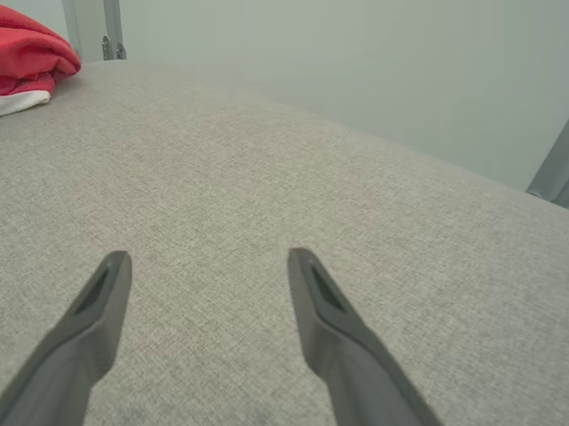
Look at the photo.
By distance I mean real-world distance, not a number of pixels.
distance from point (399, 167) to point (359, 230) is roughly 103 millimetres
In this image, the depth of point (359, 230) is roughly 241 millimetres.
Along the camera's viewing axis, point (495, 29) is 560 millimetres out.
